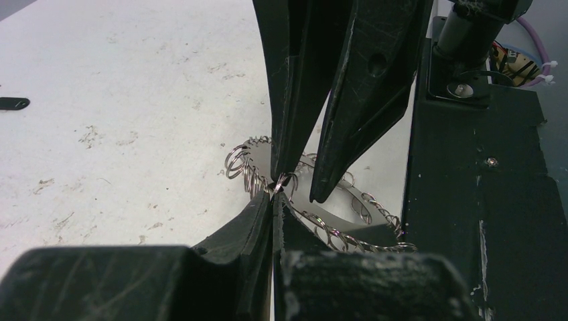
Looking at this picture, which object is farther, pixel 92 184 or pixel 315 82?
pixel 92 184

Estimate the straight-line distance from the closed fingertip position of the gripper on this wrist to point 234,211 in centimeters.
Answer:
13.0

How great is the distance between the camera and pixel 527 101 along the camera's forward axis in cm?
34.2

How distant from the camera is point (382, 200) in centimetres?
27.3

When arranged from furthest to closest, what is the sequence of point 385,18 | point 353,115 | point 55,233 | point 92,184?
1. point 92,184
2. point 55,233
3. point 353,115
4. point 385,18

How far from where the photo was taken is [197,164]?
1.000 feet

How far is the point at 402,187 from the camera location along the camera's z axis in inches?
11.05

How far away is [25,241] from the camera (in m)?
0.260

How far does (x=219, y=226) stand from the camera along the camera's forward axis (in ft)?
0.861

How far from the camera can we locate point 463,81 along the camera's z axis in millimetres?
357

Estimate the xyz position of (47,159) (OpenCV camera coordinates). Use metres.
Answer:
(-0.260, -0.005, 0.316)

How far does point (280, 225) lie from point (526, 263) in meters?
0.247

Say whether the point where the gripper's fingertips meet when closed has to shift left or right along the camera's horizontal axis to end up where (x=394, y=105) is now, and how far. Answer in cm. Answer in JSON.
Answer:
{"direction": "right", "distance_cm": 6.8}

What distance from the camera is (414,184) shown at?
11.08 inches

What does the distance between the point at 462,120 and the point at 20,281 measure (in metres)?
0.383

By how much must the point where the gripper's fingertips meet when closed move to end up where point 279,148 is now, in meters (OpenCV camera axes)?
(0.004, -0.025, 0.003)

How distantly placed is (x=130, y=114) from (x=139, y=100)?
0.025 meters

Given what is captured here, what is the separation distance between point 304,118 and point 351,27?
5.5cm

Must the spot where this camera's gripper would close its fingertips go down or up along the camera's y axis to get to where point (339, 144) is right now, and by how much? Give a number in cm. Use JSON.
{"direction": "up", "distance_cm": 2.7}

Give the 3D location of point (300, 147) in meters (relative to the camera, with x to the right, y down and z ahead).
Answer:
(0.010, -0.009, 0.163)

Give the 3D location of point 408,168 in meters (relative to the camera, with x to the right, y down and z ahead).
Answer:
(0.129, 0.005, 0.295)

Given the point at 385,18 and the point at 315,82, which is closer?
the point at 385,18

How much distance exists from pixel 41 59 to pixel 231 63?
29.4cm

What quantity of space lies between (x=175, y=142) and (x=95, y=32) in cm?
31.1

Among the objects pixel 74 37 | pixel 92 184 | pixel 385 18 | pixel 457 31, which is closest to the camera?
pixel 385 18

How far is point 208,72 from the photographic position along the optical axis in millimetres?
399

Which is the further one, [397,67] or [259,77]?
[259,77]
